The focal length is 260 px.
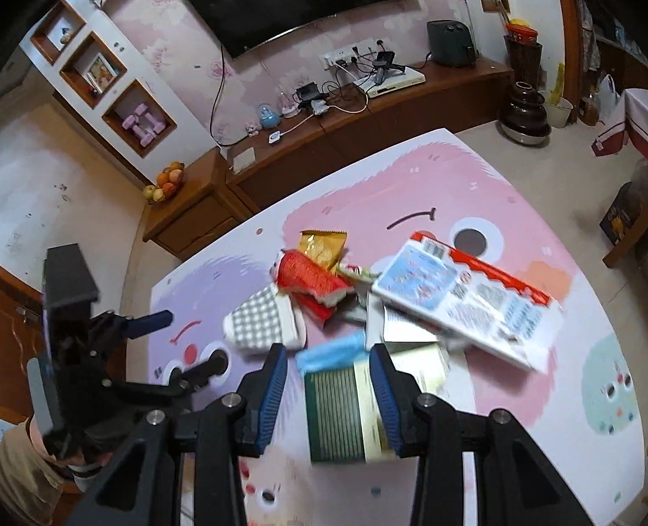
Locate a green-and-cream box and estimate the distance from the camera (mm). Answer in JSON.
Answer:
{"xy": [340, 411], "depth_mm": 195}

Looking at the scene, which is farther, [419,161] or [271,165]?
[271,165]

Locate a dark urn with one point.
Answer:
[525, 113]

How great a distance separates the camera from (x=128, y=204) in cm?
217.7

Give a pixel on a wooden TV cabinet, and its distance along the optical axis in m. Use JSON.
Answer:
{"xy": [327, 134], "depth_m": 1.102}

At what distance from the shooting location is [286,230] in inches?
15.30

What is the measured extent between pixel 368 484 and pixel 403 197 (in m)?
0.348

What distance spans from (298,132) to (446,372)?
122.8 cm

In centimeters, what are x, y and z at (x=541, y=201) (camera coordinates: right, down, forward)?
(99.7, -30.7, 87.1)

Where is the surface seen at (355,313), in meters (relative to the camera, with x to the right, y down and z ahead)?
(0.031, 0.051, 0.259)

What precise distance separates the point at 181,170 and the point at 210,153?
0.618ft

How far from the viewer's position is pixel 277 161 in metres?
1.151

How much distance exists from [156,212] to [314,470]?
1.360 meters

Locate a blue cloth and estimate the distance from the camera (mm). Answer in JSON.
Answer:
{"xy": [331, 351], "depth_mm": 240}

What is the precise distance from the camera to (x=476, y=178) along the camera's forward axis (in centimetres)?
30.7

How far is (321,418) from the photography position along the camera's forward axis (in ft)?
0.641

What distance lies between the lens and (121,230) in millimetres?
1998

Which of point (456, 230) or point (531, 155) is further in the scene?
point (531, 155)

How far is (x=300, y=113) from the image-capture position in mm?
1246

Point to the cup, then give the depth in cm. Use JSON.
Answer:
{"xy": [263, 321], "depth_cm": 27.9}

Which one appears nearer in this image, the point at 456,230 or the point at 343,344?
the point at 343,344

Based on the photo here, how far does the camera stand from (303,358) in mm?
254

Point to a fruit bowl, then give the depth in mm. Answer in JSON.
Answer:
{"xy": [167, 183], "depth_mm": 1060}
